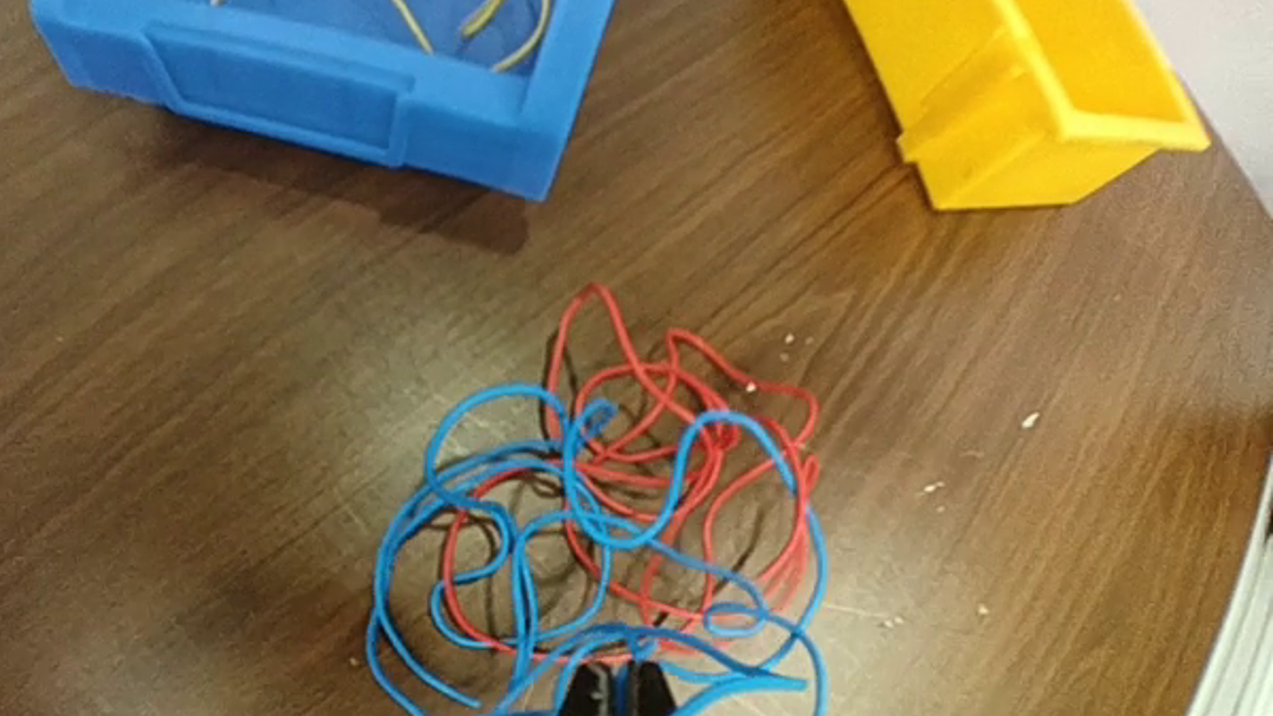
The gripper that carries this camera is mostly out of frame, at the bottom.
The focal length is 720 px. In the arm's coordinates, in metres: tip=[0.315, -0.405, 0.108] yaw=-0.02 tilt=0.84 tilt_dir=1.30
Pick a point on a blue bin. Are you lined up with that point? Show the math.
Blue bin: pixel (307, 58)
Spot straight below the gripper: (530, 649)
Gap right in the picture ~ -0.069 m
Gap up in the picture ~ 0.130 m
Picture right, in the arm's axes = (cos(yaw), sin(yaw)) = (cos(-0.02), sin(-0.02)) = (1.000, -0.020)
Picture up, in the arm's axes = (-sin(yaw), cos(yaw)) = (0.020, 1.000)
Move = gap right * picture right + gap up * picture up = -0.069 * (1.000, -0.020) + 0.130 * (0.020, 1.000) = (-0.066, 0.131) m
Goal = tip + move = (0.315, -0.405) + (-0.066, 0.131) = (0.249, -0.274) m
Length of the move = sqrt((-0.066)**2 + 0.131**2) = 0.147 m
Lined up (within 0.02 m)? 0.147 >= 0.02, so no
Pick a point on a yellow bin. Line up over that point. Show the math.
Yellow bin: pixel (1029, 83)
Spot straight below the gripper: (530, 649)
Gap right in the picture ~ 0.142 m
Gap up in the picture ~ 0.160 m
Picture right, in the arm's axes = (cos(yaw), sin(yaw)) = (cos(-0.02), sin(-0.02)) = (1.000, -0.020)
Picture up, in the arm's axes = (-sin(yaw), cos(yaw)) = (0.020, 1.000)
Move = gap right * picture right + gap up * picture up = 0.142 * (1.000, -0.020) + 0.160 * (0.020, 1.000) = (0.145, 0.157) m
Goal = tip + move = (0.315, -0.405) + (0.145, 0.157) = (0.460, -0.248) m
Length of the move = sqrt(0.145**2 + 0.157**2) = 0.214 m
Lined up before the move (within 0.02 m)? 0.214 >= 0.02, so no
